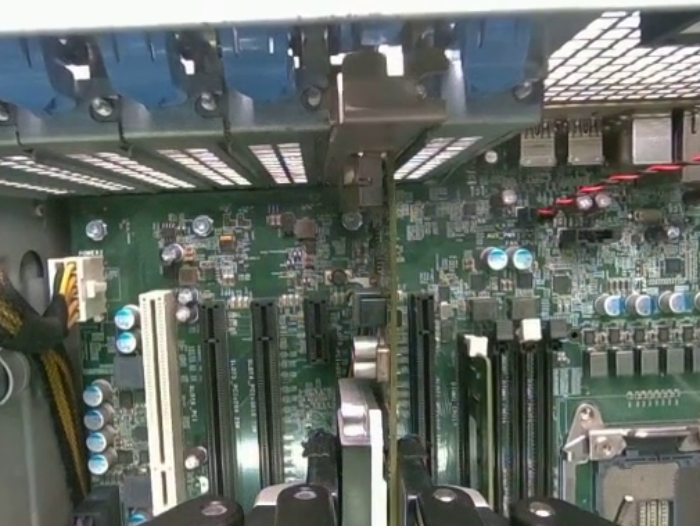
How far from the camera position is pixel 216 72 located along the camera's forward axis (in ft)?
0.339

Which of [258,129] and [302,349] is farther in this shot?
[302,349]

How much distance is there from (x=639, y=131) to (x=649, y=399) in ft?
0.356

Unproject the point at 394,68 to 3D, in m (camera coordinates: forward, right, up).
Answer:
(0.106, 0.009, 0.038)

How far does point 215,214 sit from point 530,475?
0.165 meters

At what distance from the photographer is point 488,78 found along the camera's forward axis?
0.324ft

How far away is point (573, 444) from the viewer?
22.1 centimetres

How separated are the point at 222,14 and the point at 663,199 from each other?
211 millimetres

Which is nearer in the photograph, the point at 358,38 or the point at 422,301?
the point at 358,38

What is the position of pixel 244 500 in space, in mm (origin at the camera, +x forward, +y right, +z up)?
(216, -43, -96)

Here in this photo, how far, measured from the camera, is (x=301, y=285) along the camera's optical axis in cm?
21.5

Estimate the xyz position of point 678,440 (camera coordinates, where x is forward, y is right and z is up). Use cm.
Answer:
(22.5, 13.5, -7.3)

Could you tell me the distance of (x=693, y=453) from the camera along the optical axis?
0.735ft

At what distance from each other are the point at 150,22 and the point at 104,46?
0.031 metres

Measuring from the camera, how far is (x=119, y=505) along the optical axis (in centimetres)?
21.1

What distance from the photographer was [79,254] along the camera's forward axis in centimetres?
21.1

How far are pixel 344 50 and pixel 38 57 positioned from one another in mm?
54

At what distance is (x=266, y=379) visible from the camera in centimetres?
21.4

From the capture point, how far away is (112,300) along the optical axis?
0.211m

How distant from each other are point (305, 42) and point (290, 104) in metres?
0.012
